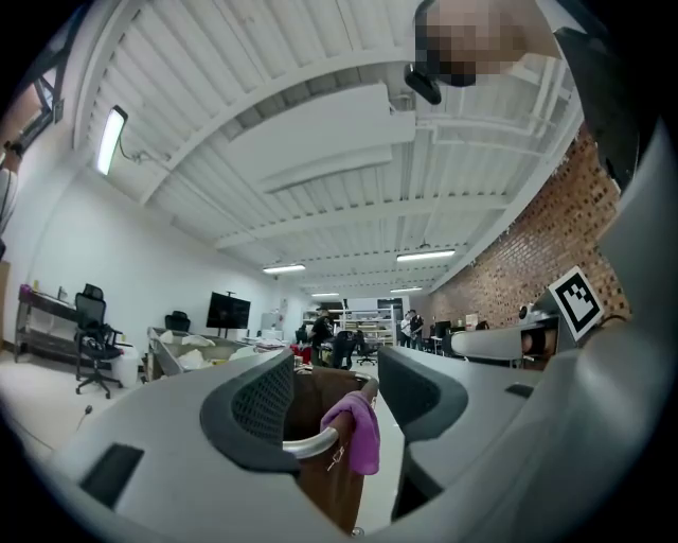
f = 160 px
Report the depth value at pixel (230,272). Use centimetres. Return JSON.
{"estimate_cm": 371.7}
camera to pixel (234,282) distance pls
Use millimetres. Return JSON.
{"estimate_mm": 3826}
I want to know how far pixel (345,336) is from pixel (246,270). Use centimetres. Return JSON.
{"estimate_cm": 343.2}
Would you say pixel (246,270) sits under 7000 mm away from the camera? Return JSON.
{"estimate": true}
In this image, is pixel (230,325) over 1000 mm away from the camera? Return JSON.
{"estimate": true}
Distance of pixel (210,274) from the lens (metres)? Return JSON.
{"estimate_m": 3.127}
